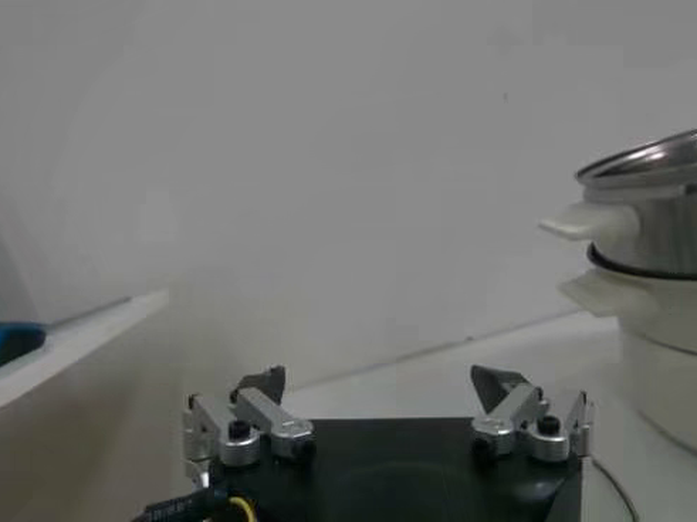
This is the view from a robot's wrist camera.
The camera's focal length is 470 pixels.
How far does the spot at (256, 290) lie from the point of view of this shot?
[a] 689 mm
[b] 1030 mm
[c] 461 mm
[a]
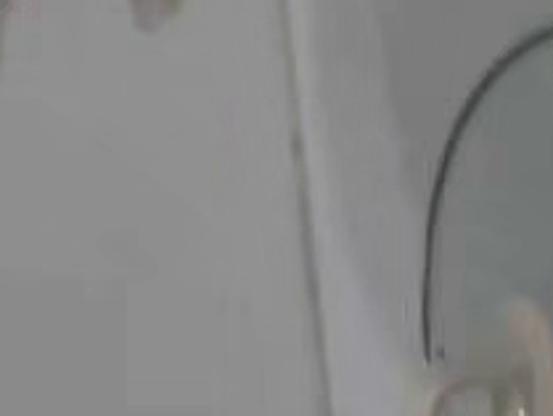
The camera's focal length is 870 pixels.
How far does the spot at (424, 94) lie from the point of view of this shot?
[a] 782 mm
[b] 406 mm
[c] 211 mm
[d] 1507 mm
[b]
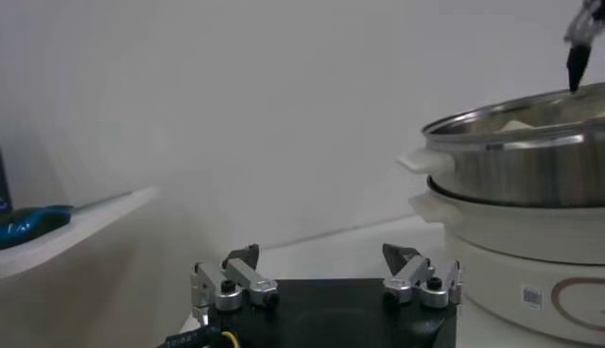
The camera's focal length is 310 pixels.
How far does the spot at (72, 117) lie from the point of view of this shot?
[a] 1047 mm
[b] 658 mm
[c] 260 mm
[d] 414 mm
[b]
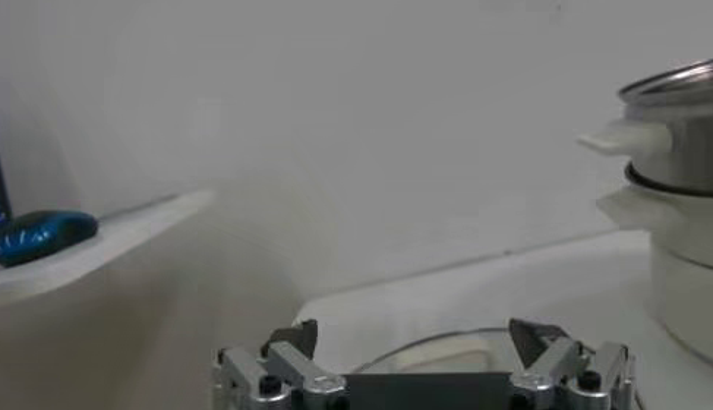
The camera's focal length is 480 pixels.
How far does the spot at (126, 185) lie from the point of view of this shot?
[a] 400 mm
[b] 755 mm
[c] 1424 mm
[b]
